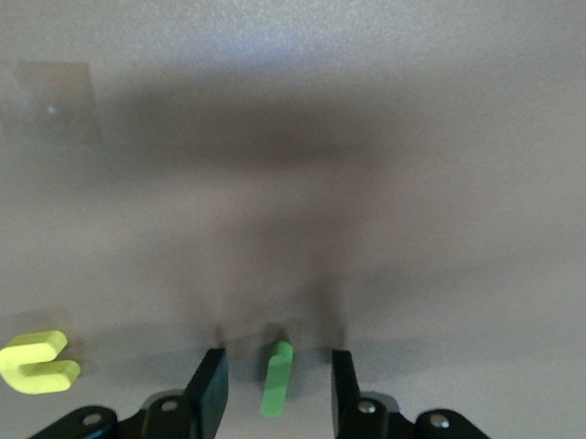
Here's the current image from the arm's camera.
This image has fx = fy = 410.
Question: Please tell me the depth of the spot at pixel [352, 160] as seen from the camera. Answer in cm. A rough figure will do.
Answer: Around 13cm

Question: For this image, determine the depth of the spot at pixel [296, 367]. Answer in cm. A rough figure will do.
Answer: Around 16cm

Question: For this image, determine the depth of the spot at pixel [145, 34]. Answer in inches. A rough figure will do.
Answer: Around 5in

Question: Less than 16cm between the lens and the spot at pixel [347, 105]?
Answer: Yes

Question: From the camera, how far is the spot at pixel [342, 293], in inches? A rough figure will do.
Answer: Around 6in

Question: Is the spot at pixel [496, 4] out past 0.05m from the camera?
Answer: Yes

